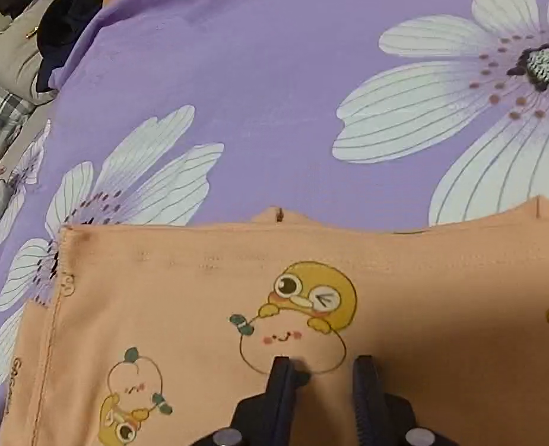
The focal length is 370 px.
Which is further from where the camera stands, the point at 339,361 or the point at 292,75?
the point at 292,75

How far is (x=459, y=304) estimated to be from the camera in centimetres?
10.1

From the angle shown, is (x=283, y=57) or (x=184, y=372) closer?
(x=184, y=372)

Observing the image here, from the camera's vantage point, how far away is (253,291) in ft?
0.444

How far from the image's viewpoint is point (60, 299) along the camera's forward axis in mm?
173

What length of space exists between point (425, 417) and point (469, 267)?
0.166ft

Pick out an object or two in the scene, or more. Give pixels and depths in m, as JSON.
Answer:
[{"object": "flat garment", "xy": [476, 353], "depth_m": 0.091}]

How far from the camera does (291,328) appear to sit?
0.121 m

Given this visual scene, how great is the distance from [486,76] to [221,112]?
0.171 metres

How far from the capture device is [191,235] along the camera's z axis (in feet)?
0.531

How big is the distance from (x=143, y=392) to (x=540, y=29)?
1.004 feet

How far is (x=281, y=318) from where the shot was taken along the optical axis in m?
0.125

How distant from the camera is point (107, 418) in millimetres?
132

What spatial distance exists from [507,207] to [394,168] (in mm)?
54

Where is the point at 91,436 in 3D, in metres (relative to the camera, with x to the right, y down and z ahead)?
(-0.090, 0.093, 0.133)

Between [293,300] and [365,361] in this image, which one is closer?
[365,361]

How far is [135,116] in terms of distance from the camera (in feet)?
1.041

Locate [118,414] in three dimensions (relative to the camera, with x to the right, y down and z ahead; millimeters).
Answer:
(-70, 78, 131)
